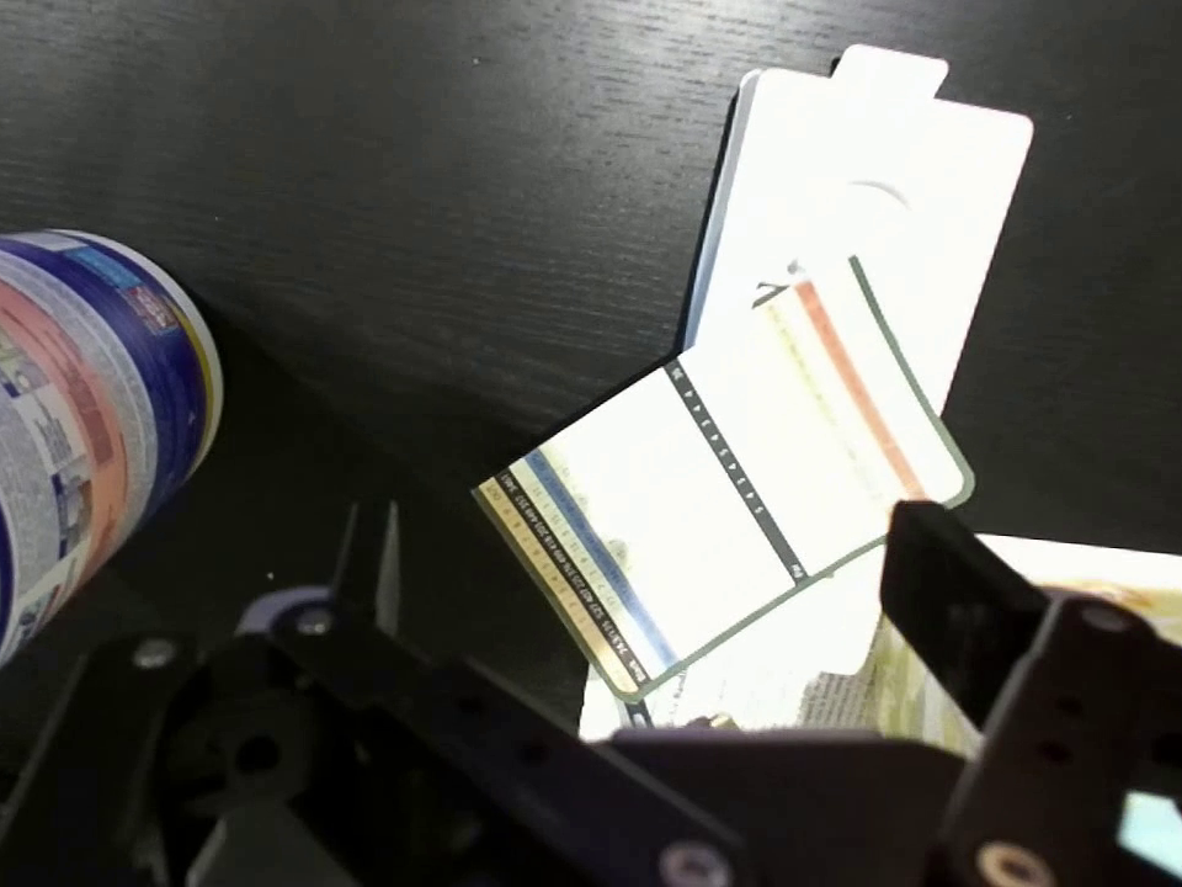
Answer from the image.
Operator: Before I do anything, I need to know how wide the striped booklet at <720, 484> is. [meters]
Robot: 0.099 meters
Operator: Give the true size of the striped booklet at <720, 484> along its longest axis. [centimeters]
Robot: 15.0 centimeters
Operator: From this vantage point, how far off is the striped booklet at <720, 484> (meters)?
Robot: 0.325 meters
